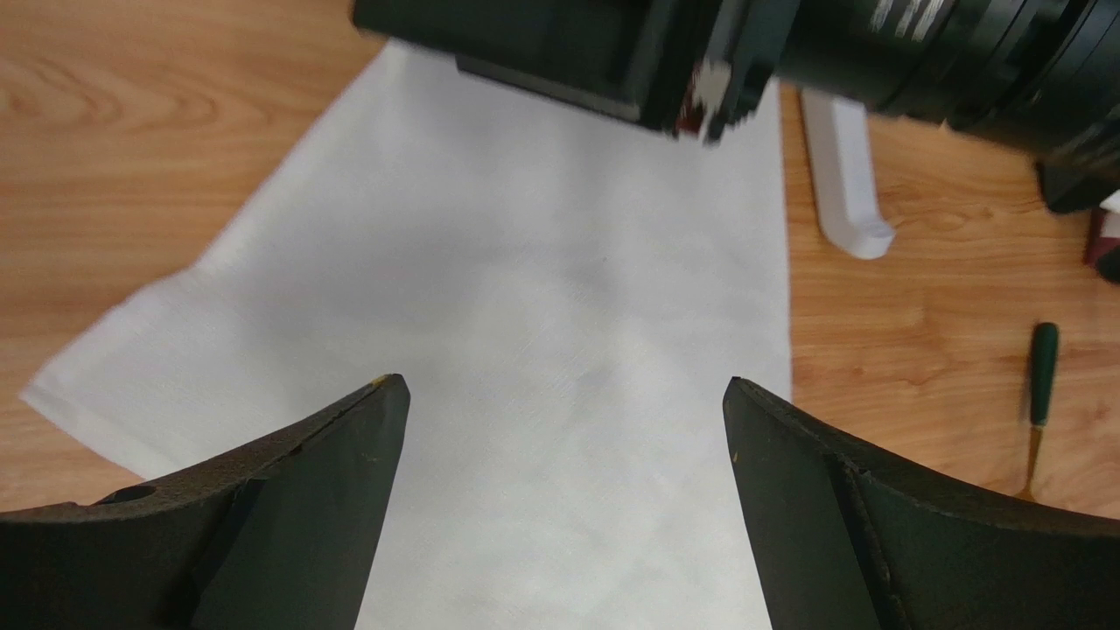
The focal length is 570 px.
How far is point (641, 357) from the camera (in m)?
0.289
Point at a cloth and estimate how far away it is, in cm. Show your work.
Location: (507, 250)
Edge pixels: (110, 312), (789, 373)
Size in the image = √((789 − 110)² + (373 − 312)²) = 682 px
Physical size ≈ 32.1 cm
Depth = focal length × physical size ÷ size in the image = 570 × 32.1 ÷ 682 = 26.8 cm
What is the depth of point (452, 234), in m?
0.247
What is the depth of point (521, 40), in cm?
12.7
